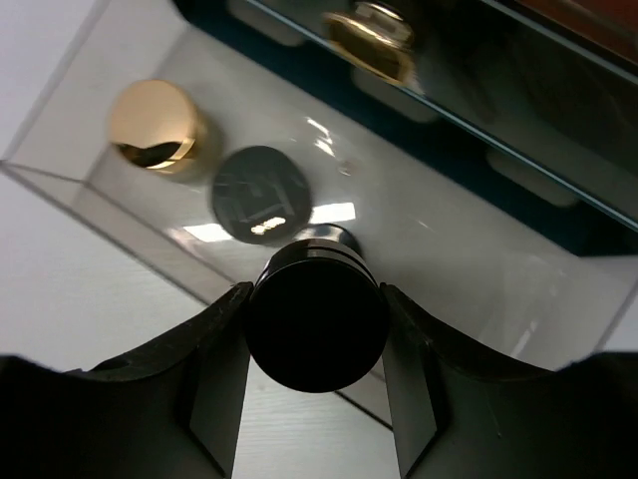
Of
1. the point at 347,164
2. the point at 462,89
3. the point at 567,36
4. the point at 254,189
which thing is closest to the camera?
the point at 567,36

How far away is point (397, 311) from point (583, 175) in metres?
0.125

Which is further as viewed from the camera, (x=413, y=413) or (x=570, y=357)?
(x=570, y=357)

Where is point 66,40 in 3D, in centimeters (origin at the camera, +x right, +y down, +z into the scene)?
(-19.0, -15.1, 29.6)

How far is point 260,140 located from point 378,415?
205mm

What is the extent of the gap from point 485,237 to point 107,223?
0.266 meters

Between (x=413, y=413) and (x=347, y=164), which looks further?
(x=347, y=164)

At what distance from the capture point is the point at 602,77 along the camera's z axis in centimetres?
12.0

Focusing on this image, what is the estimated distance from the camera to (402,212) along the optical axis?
26.8 cm

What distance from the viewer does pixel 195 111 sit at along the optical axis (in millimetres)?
235

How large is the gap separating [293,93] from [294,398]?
212mm

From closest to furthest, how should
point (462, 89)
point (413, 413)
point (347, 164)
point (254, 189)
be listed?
1. point (413, 413)
2. point (462, 89)
3. point (254, 189)
4. point (347, 164)

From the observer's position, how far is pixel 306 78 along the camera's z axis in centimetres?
27.8

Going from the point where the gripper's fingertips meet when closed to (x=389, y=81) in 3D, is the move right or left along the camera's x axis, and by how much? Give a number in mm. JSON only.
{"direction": "right", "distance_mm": 31}

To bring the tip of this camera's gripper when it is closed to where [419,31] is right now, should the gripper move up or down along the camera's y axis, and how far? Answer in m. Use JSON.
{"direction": "up", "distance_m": 0.099}

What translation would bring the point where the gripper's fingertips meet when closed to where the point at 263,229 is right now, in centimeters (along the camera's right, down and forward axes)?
(-3.2, -2.6, 9.4)

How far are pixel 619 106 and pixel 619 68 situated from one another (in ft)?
0.094

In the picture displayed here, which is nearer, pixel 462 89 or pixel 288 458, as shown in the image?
pixel 462 89

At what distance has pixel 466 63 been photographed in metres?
0.153

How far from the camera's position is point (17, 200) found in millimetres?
288

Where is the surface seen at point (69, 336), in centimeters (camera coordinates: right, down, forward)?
(-17.6, 7.1, 27.8)

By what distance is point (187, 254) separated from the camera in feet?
0.908

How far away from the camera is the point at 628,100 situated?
0.402 ft

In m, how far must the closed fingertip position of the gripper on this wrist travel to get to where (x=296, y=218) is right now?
0.100

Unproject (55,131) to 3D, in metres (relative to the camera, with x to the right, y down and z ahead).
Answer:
(-0.195, -0.080, 0.291)

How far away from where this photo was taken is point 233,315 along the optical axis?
0.357ft

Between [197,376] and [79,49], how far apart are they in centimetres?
31.9
